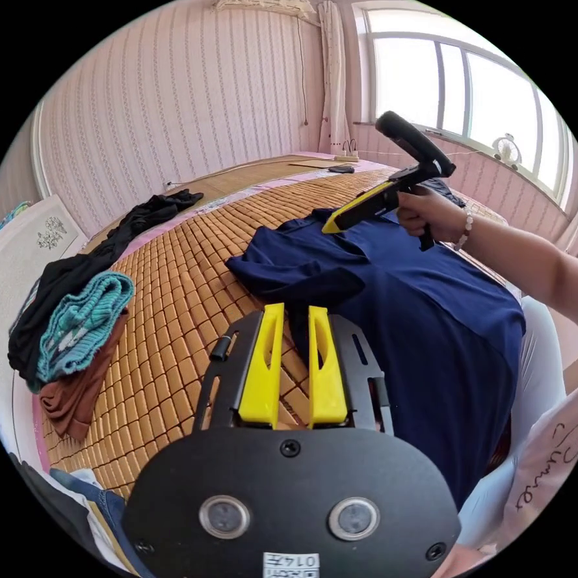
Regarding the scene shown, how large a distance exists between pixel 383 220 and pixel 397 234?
8.3 centimetres

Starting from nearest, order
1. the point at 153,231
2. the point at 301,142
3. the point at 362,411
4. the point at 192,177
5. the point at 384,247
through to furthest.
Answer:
the point at 362,411 < the point at 384,247 < the point at 153,231 < the point at 192,177 < the point at 301,142

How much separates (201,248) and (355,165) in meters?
1.417

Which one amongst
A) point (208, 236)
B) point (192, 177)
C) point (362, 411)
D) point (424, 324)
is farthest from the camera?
point (192, 177)

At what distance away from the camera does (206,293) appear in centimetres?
35.9

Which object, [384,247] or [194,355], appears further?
[384,247]

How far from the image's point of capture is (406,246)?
40.4cm

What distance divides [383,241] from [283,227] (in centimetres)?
27.5

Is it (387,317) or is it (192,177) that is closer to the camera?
(387,317)

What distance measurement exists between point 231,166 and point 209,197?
1.166 m

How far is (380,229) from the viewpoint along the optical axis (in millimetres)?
474

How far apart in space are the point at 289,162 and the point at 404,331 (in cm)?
167.9

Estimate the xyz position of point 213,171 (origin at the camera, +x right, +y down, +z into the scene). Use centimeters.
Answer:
(-80.1, -124.5, 164.0)

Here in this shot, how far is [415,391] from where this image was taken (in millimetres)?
174

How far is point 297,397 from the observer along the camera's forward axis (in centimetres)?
20.6

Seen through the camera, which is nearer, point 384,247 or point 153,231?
point 384,247

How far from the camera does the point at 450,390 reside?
16.2cm

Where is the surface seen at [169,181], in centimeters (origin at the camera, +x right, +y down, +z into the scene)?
(-117.9, -108.0, 141.9)

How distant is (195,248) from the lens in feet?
1.616

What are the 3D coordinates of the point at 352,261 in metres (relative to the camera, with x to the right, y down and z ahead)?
(0.136, -0.062, 0.380)

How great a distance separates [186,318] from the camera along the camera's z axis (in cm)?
31.8

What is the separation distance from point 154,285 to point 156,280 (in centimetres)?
2.1

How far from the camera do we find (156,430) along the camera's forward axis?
0.579 feet
